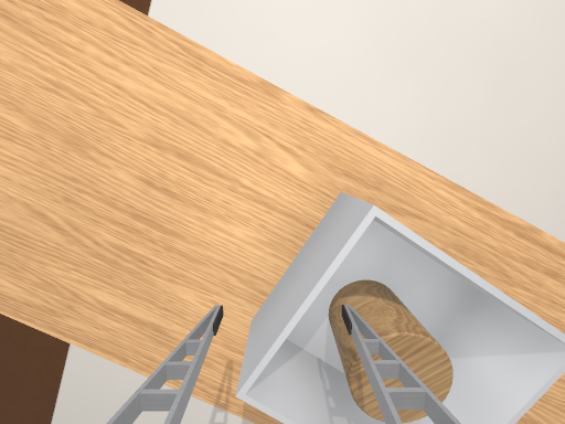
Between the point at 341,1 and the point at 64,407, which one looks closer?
the point at 341,1

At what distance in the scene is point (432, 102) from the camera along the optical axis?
0.173 metres

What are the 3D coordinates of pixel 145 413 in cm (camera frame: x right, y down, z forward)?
(-11.7, 17.1, 21.5)

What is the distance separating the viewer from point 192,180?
0.597 ft

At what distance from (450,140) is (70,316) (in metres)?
0.315

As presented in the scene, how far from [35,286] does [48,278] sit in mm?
12

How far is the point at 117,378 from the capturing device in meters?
0.210

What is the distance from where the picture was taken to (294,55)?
16.8cm

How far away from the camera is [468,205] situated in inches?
7.25

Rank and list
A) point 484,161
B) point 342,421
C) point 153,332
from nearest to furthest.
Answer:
point 342,421 → point 484,161 → point 153,332

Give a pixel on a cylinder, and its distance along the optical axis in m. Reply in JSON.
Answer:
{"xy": [397, 337], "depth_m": 0.128}

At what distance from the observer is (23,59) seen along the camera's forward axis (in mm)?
169

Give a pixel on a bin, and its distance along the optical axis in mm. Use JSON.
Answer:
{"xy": [448, 307], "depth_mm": 194}

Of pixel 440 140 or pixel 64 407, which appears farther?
pixel 64 407

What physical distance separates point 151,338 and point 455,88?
0.290 metres

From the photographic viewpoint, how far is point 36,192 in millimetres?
184

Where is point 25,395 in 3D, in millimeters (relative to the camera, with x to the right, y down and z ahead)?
(-1307, 936, 1290)

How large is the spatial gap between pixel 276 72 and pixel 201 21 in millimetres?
58

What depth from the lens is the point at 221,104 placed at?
17.3 cm
